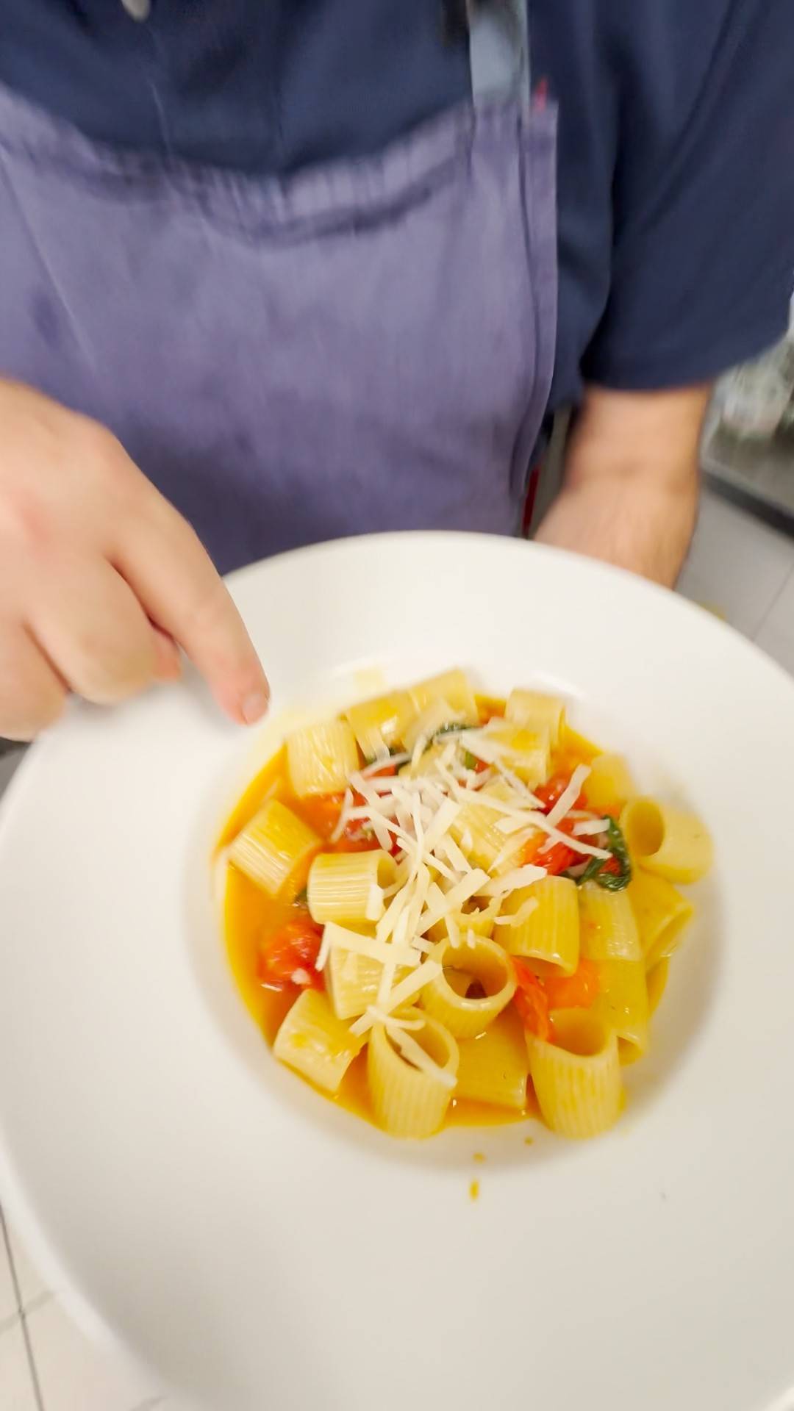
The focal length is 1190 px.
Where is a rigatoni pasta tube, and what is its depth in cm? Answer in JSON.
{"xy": [577, 1076], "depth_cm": 30.7}
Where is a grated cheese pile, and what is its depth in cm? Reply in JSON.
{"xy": [447, 857], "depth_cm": 36.0}
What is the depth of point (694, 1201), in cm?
29.3
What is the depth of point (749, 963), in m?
0.325
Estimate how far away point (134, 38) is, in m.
0.310
